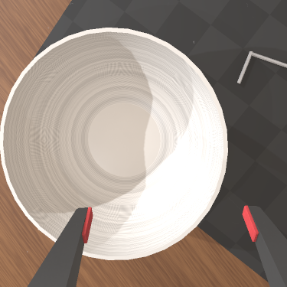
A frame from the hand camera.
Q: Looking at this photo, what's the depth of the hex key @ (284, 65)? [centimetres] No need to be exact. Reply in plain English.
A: From where the picture was taken, the hex key @ (284, 65) is about 23 cm away.
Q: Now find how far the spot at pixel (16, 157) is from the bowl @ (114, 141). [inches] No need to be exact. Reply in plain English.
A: In the real scene, the bowl @ (114, 141) and the spot at pixel (16, 157) are separated by 3 in, point to point.
